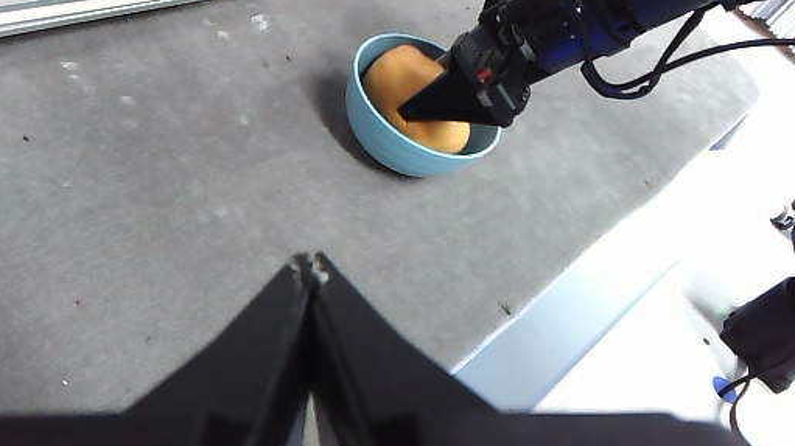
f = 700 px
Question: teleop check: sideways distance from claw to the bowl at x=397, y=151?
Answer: 2.4 in right.

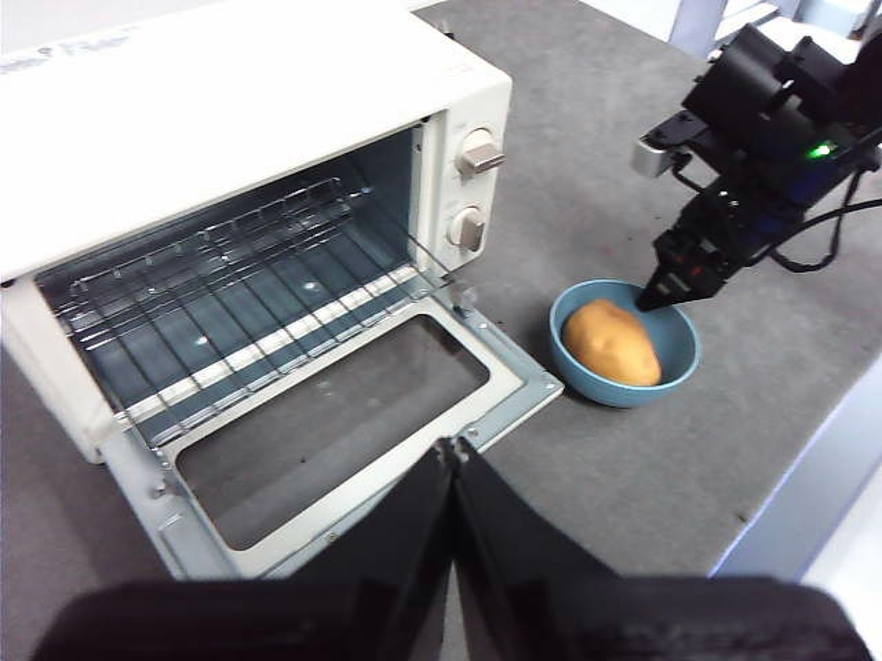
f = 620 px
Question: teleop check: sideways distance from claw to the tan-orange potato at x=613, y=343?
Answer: 5.0 in right.

